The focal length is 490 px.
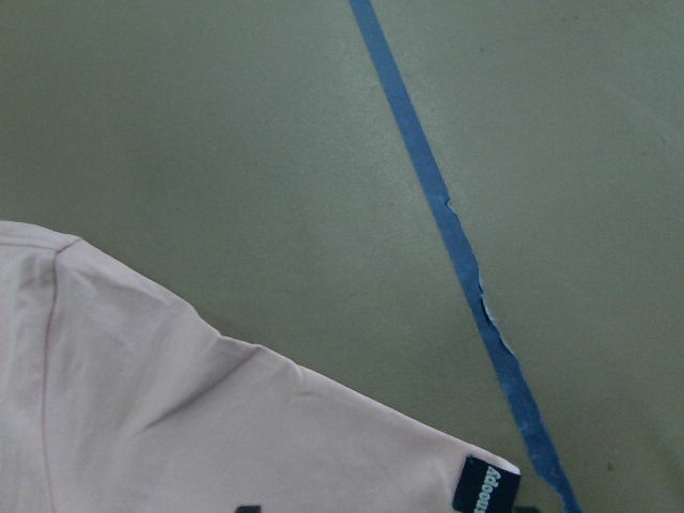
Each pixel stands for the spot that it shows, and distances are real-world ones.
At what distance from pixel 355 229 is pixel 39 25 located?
0.729 feet

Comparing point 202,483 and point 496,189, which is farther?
point 496,189

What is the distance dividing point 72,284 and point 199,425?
0.091 metres

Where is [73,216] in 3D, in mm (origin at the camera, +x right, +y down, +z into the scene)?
(-132, -19, 242)

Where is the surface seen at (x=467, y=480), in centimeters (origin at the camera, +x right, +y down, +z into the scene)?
(4.7, 8.5, 18.7)

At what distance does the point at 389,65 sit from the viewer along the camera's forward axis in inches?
9.59

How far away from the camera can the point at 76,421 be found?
210mm

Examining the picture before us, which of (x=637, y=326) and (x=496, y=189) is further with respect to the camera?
(x=496, y=189)

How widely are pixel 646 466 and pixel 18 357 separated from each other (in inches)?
10.38

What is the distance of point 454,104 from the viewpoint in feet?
0.766

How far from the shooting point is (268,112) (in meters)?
0.244

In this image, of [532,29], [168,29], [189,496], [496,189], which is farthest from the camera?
[168,29]

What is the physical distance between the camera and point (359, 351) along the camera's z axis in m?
0.207

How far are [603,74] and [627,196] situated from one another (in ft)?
0.201

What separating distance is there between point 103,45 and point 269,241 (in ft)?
0.500

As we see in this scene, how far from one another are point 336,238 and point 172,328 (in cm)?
8.2

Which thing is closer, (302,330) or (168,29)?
(302,330)

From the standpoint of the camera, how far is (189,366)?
0.693 ft

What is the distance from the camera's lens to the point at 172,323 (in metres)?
0.218

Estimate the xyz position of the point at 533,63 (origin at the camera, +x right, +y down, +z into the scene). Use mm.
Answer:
(90, -91, 234)

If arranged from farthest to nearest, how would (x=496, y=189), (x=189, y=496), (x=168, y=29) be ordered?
(x=168, y=29) → (x=496, y=189) → (x=189, y=496)

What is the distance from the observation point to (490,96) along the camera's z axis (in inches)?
9.14

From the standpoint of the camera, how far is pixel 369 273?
0.216m
